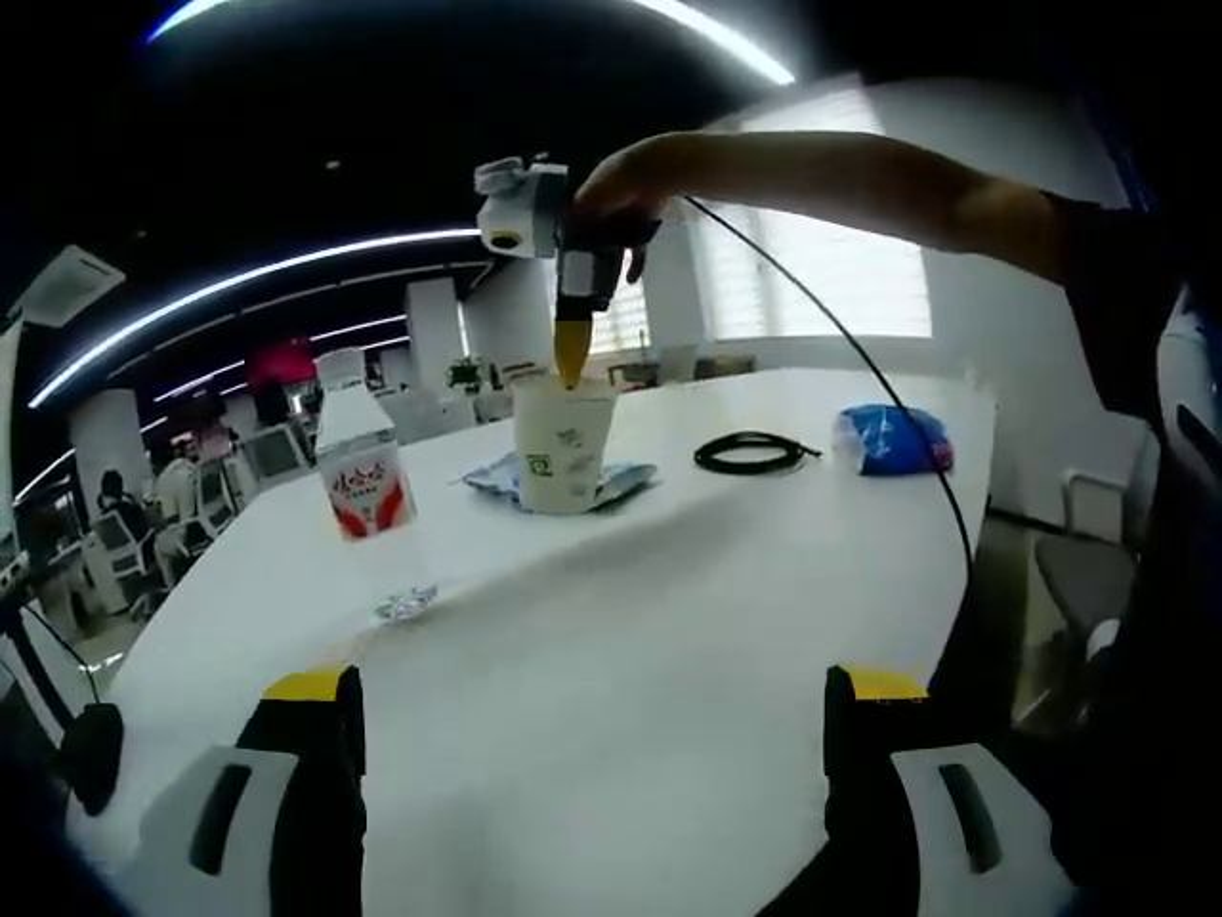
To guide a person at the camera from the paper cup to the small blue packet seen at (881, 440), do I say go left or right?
Right.
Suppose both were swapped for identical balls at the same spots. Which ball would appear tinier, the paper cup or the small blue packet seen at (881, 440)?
The small blue packet.
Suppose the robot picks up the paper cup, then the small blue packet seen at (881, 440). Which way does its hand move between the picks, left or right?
Right.
